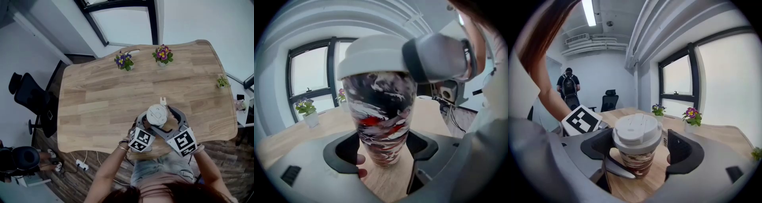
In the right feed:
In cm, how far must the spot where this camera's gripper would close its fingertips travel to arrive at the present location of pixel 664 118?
51.3

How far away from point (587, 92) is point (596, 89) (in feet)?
1.322

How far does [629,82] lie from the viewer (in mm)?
2379

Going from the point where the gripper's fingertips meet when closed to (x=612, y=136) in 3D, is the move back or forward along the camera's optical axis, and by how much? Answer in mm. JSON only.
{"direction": "back", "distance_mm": 31}

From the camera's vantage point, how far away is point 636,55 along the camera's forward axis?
4.396 feet

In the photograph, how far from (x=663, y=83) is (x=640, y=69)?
1.056 metres

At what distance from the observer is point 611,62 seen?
204.1 cm

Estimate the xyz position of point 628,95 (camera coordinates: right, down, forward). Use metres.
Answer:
(-0.354, -0.211, 2.433)

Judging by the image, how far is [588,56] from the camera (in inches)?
66.54

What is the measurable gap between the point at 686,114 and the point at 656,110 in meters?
0.202

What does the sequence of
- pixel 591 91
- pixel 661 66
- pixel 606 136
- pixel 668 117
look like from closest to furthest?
1. pixel 606 136
2. pixel 668 117
3. pixel 661 66
4. pixel 591 91

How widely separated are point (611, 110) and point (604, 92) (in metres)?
1.623

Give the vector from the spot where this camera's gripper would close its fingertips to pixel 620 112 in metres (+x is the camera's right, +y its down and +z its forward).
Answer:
(-0.214, 0.099, 0.631)

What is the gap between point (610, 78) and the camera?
212.3cm

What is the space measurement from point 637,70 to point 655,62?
27.59 inches

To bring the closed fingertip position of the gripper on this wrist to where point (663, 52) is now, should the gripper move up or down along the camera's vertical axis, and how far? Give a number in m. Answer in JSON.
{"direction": "up", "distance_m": 1.010}

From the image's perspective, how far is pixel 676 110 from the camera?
1098mm

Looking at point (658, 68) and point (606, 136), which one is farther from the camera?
point (658, 68)

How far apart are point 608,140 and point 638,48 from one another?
1.629 meters

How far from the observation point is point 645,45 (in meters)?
0.970

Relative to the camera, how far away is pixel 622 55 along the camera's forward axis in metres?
2.120

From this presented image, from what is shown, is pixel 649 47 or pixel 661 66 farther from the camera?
pixel 661 66

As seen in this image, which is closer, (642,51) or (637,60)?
(642,51)

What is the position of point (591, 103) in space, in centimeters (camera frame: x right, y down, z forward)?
(-176.8, 9.3, 198.0)

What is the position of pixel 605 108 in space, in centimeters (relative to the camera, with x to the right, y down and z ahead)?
(-90.3, 21.3, 156.6)

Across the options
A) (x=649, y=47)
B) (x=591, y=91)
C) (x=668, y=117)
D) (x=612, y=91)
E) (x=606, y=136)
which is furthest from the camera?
(x=591, y=91)

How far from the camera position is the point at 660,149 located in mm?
211
